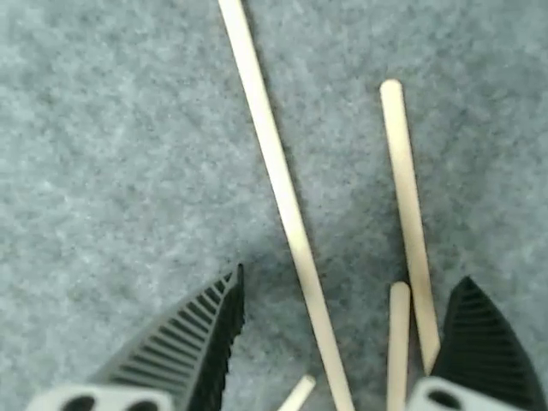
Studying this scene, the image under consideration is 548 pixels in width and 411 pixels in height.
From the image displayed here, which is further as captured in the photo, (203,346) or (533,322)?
(533,322)

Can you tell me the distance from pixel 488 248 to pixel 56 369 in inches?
6.89

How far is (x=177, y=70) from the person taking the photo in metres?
0.121

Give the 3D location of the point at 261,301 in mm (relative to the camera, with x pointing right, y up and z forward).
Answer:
(-1, -38, 147)

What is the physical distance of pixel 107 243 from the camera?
0.142 metres

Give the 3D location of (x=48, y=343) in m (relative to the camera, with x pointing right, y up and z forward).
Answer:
(-0.088, -0.058, 0.158)

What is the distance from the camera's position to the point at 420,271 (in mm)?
136

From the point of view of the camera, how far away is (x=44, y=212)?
0.457ft

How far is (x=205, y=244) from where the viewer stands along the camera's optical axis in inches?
5.52

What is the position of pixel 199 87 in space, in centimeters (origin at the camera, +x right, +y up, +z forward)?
(-2.1, 3.6, 12.3)

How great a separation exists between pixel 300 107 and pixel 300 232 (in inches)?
1.63

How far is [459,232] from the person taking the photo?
0.135 metres

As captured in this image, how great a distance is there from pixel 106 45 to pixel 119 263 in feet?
0.245

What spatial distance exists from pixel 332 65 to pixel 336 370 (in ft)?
0.362

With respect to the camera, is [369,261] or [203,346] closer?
[203,346]

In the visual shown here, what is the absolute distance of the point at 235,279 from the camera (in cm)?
11.7

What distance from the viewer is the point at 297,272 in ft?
0.455

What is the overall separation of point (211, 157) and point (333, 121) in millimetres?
42

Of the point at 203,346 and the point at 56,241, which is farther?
the point at 56,241

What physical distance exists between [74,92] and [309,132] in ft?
0.251

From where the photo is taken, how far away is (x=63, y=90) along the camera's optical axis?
4.92 inches
